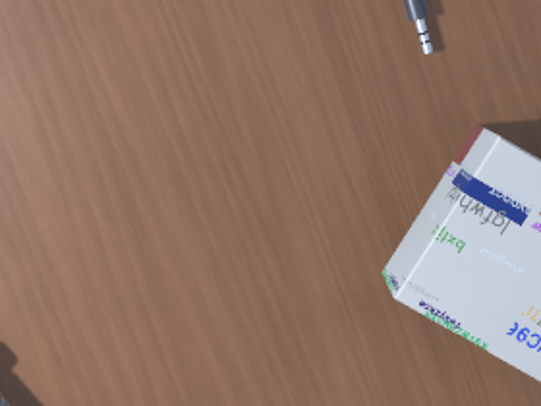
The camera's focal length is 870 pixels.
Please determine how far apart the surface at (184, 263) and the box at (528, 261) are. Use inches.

It comes to 5.3 in.

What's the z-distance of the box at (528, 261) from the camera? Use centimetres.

It's 33.1 cm away.

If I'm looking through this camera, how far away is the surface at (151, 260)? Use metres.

0.362 m or so.

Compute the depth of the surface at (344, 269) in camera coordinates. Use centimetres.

Roughly 36.5 cm from the viewpoint.

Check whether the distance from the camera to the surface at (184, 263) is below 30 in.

Yes.

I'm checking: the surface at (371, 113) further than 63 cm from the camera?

No.

